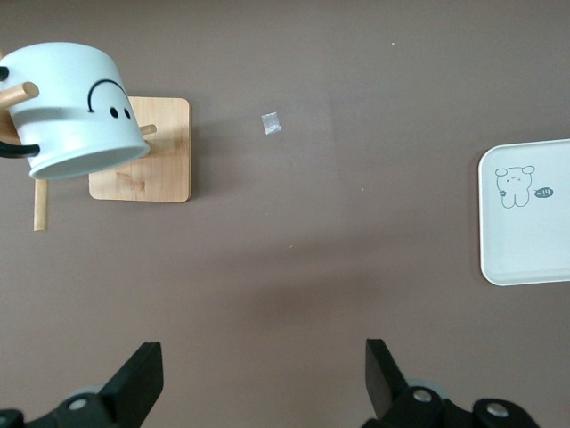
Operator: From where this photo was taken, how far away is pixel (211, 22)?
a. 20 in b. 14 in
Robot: a
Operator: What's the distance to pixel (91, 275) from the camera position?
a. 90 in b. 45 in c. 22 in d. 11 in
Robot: c
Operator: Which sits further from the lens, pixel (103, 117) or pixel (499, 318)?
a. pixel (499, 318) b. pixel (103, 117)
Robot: a
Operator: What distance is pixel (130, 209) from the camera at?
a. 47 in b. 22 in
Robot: b
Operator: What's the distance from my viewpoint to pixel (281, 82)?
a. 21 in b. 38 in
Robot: a
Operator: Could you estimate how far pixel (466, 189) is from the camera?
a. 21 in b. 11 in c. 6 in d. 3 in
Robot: a
